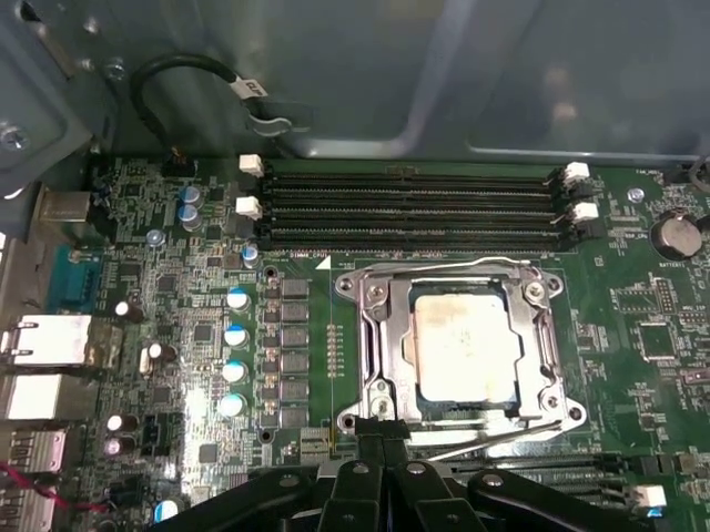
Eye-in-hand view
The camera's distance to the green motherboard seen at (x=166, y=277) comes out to 19 centimetres.
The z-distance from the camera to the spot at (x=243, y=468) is 17 centimetres.
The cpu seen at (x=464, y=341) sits 18 centimetres from the camera.
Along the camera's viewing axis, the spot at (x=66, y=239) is 18 centimetres out.
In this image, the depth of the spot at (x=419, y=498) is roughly 10 centimetres.
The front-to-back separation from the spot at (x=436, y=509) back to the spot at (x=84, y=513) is 6 centimetres.
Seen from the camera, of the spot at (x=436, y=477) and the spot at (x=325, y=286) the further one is the spot at (x=325, y=286).
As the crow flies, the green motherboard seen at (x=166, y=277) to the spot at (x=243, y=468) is 8 centimetres.
